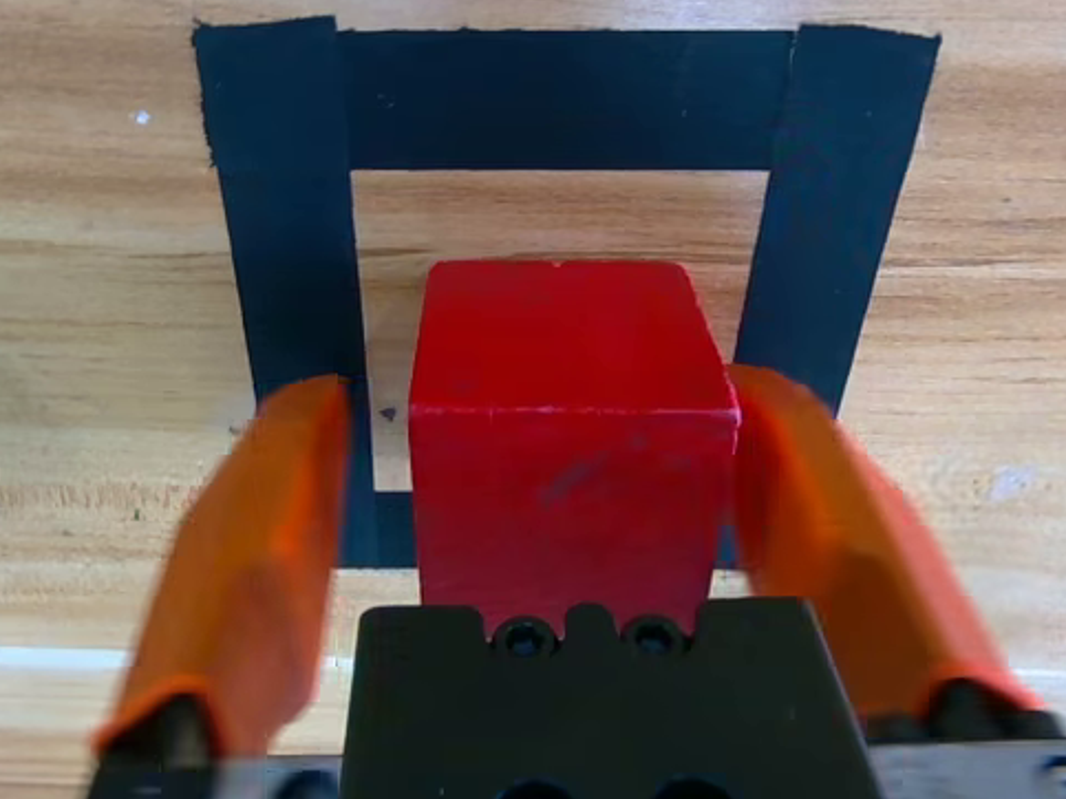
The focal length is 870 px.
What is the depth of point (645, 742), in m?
0.066
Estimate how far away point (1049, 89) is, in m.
0.121
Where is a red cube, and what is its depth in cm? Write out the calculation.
Pixel: (568, 440)
Endpoints: (411, 445), (736, 445)
Size in pixels = 736 − 411 = 325 px
Real size ≈ 3.9 cm
Depth = focal length × real size / size in pixels = 870 × 3.9 / 325 = 10.4 cm
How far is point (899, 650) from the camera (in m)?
0.090
